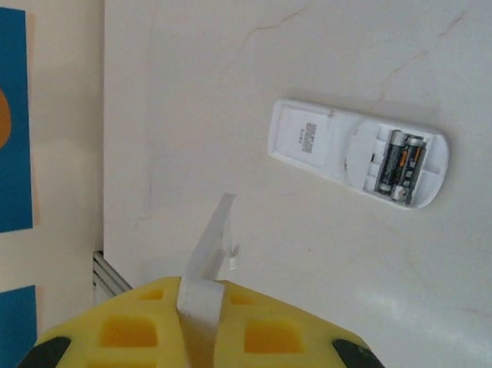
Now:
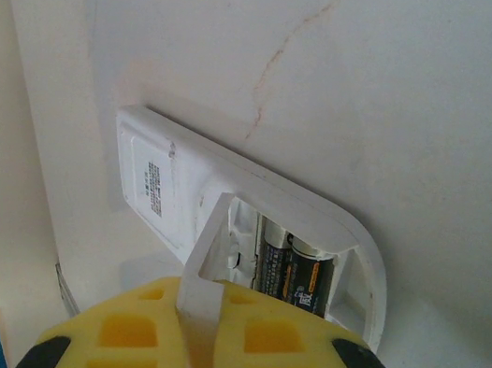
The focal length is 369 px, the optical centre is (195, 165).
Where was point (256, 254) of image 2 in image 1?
[384, 152]
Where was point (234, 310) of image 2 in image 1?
on the gripper
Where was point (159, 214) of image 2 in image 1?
[309, 151]
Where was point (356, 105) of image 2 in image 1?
[436, 88]
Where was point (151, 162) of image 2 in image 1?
[309, 123]
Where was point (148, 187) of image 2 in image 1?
[302, 138]
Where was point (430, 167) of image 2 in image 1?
[465, 107]
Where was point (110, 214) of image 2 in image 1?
[218, 179]
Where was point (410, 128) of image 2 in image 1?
[458, 94]
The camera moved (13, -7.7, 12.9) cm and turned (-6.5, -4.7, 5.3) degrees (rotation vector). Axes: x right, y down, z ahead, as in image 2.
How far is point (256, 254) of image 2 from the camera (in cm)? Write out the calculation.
In image 1: (384, 152)
Lens distortion: small
Corrected for the turn = (384, 152) rotated by (6.5, 4.7, -5.3) degrees = (423, 88)
Parallax in x = 423 − 256 = 167 px
Pixels from centre = 423 − 195 = 228 px
Depth = (focal length × move right − pixels from centre × move ahead) ÷ parallax = (369 × 13 − 228 × 12.9) ÷ 167 = (4797 − 2941.2) ÷ 167 = 1855.8 ÷ 167 = 11.1 cm
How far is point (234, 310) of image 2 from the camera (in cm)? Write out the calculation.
In image 1: it moves with the camera, so can't triangulate
Depth by eye ≈ 7.3 cm
